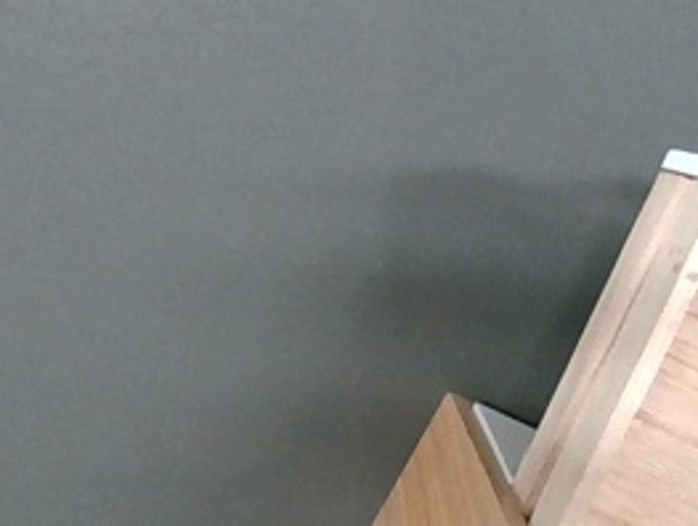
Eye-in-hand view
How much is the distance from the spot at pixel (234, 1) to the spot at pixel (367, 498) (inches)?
The straight-line distance between the spot at pixel (234, 1) and the spot at pixel (367, 498) is 11.5 inches.
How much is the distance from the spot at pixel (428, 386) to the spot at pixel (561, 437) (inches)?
The straight-line distance between the spot at pixel (428, 386) and the spot at pixel (561, 437) is 6.1 inches.
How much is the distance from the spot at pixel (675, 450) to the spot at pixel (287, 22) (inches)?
The straight-line distance between the spot at pixel (675, 450) and the spot at pixel (287, 22) is 11.2 inches.
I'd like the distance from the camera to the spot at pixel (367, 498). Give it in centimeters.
The spot at pixel (367, 498) lies at roughly 60.6 centimeters from the camera.
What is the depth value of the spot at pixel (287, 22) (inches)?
Looking through the camera, the spot at pixel (287, 22) is about 21.2 inches away.
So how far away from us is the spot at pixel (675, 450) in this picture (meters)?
The camera is separated from the spot at pixel (675, 450) by 0.478 meters.
